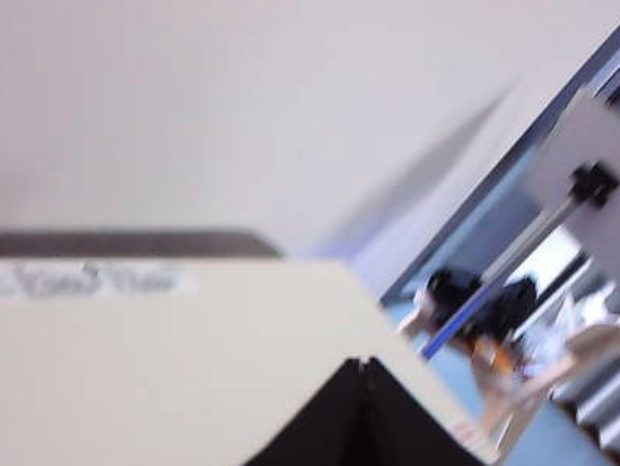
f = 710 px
Operator: Please tell me the depth of the point at (84, 380) as seen from the camera. (in centimetres) Digits only.
Robot: 36.1
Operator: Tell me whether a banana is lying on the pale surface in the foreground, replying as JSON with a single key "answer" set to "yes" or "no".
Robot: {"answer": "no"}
Operator: So how far away from us is point (38, 87) in this picture, in centimetres? Digits only.
Robot: 59.1
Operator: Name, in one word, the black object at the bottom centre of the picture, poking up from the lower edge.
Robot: Gripper
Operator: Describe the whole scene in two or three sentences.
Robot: This is a blurry, tilted view over a pale, cream-coloured surface with a white area behind it and a dark strip along part of its far edge. A black pointed shape rises from the bottom of the frame. On the right is a cluttered background with a slanted pole, some black items and a blue floor.
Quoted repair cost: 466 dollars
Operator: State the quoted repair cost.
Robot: The quoted repair cost is 466 dollars.
